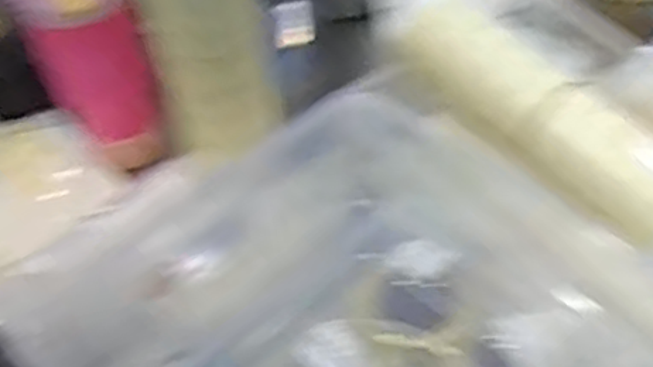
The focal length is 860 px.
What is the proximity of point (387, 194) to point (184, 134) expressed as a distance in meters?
0.308

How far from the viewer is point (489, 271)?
0.599 metres

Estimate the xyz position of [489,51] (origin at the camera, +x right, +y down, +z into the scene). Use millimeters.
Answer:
(140, -113, 732)

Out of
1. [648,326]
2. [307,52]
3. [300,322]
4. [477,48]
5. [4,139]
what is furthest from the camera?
[307,52]

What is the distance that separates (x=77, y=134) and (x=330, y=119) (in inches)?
16.74

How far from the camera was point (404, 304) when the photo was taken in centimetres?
61.0

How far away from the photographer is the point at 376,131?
24.05 inches

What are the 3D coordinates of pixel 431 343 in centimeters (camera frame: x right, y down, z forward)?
(7.3, 11.2, 59.1)

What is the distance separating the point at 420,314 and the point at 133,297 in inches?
10.33

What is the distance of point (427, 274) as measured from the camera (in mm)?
583

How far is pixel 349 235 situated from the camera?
0.623m

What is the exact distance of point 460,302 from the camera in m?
0.596

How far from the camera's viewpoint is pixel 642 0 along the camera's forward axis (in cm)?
99.3

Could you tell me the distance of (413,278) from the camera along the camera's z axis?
580 mm

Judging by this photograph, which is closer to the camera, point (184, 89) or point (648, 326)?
point (648, 326)

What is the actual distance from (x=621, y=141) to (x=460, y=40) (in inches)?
6.44

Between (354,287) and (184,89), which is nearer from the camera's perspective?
(354,287)

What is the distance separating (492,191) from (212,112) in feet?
1.098

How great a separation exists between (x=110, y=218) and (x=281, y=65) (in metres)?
0.415

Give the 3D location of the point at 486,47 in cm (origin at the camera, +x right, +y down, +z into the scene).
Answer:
(13.8, -11.7, 73.2)

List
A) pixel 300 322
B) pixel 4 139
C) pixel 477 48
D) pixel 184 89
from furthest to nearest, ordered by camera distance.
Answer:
pixel 4 139, pixel 184 89, pixel 477 48, pixel 300 322

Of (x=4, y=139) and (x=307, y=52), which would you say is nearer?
(x=4, y=139)

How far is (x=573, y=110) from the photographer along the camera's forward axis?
2.301 ft
